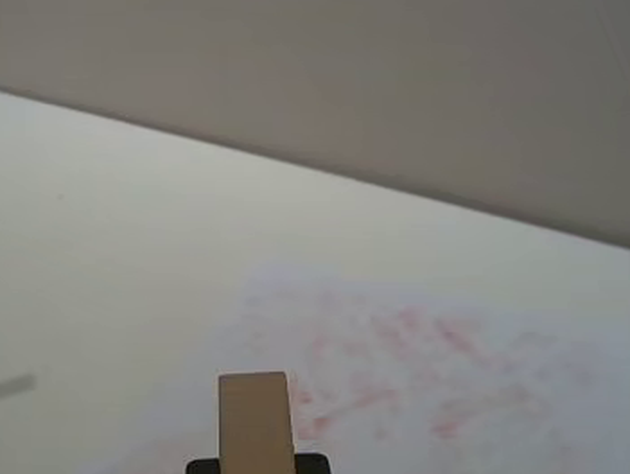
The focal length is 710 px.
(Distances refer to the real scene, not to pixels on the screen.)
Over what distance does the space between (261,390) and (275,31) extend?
15.69 inches

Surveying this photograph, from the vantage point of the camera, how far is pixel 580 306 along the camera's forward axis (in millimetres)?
400

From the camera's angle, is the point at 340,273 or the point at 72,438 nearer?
the point at 72,438

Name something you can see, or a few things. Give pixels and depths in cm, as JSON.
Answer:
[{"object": "stamp", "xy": [255, 469], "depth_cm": 16.0}]

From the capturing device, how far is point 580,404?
33.0 centimetres

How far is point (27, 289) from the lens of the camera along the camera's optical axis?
401 mm

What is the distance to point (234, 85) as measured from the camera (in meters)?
0.567

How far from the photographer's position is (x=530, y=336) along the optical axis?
1.228 feet

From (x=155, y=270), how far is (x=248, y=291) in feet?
0.204

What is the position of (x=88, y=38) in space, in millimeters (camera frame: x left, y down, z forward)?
(202, -177, 629)

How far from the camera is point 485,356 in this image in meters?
0.360

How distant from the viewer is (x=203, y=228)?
1.538 ft

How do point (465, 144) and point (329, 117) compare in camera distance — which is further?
point (329, 117)

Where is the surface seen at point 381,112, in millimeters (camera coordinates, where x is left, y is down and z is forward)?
(-45, -86, 510)

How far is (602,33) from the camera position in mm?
420

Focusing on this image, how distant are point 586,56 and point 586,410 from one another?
20.9cm

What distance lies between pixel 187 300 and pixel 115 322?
0.043 metres

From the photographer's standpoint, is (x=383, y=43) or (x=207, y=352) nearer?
(x=207, y=352)
